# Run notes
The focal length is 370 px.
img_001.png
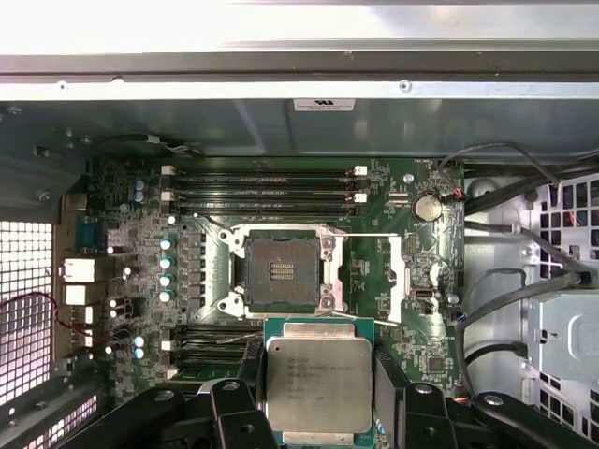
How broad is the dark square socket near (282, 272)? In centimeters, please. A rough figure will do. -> 6 centimetres
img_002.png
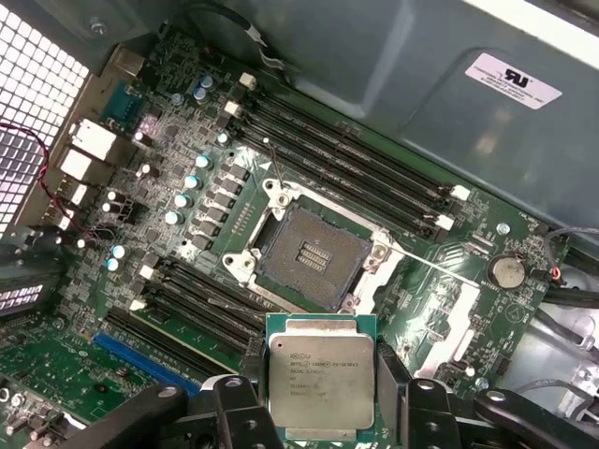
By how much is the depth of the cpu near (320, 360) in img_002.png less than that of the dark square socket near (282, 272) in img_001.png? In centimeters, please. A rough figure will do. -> 14 centimetres
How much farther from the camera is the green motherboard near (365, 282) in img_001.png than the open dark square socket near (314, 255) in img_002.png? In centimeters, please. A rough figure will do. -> 5 centimetres
